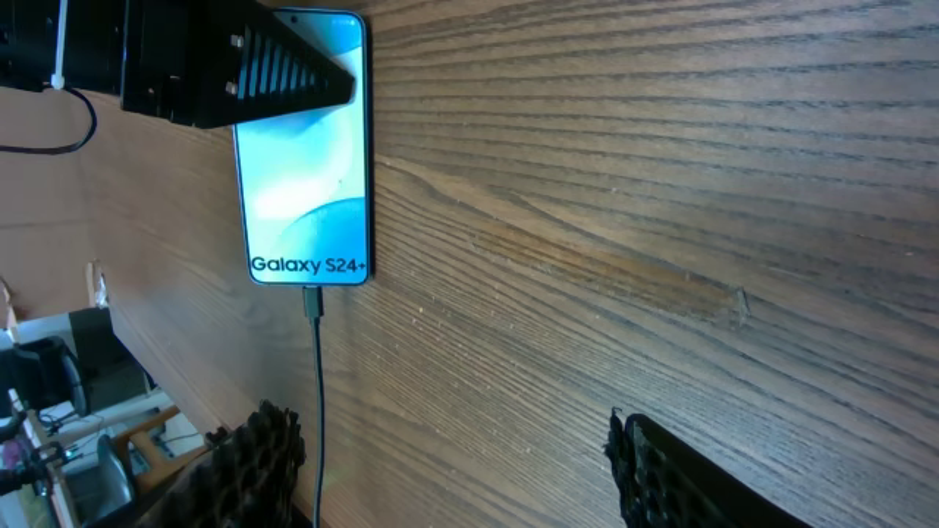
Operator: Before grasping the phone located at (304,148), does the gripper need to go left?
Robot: Yes
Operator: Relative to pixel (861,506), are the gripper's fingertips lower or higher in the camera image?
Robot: Higher
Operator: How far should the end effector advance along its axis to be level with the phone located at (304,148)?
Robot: 20.6 cm
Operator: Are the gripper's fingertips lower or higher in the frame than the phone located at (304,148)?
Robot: Lower
